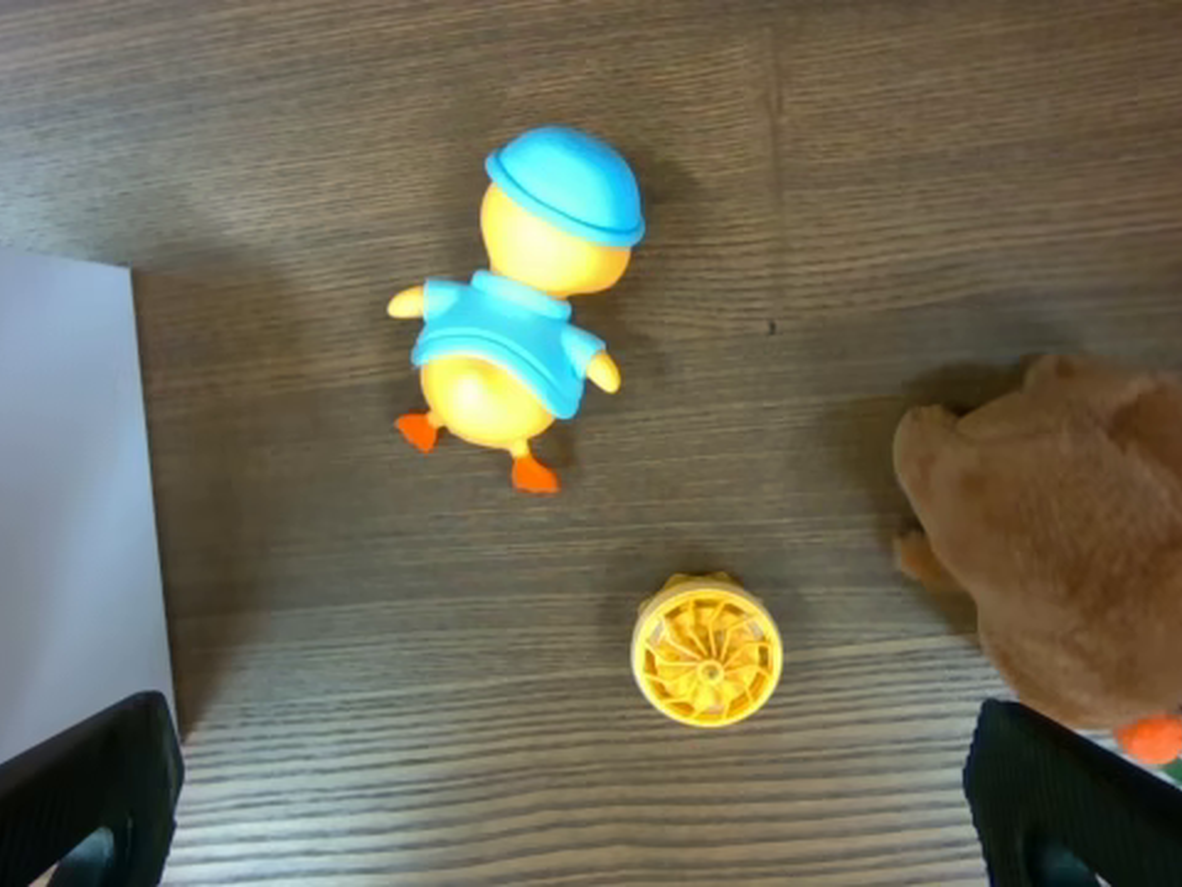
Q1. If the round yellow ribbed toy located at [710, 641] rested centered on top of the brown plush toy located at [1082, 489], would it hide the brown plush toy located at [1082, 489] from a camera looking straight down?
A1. no

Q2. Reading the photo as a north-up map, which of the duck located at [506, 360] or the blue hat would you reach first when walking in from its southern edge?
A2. the duck

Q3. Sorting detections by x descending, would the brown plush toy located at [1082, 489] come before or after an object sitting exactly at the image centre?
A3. before

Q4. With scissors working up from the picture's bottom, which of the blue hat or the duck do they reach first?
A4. the duck

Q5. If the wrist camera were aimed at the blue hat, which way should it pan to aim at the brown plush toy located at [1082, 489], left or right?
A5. right

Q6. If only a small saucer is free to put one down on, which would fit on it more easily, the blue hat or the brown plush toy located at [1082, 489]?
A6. the blue hat

